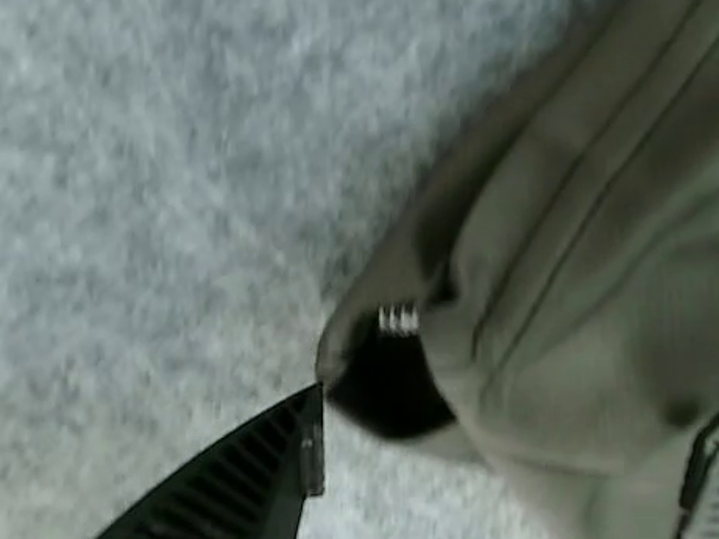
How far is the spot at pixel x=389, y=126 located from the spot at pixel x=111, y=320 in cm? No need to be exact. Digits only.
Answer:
7
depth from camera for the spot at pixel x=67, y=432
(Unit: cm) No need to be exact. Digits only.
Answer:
16
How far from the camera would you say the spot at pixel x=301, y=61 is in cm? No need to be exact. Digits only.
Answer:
15
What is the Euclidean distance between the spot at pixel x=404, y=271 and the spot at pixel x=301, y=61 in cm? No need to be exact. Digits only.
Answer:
5
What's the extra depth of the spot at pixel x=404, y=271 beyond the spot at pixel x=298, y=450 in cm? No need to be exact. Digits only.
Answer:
3
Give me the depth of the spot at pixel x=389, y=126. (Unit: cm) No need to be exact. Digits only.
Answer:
15
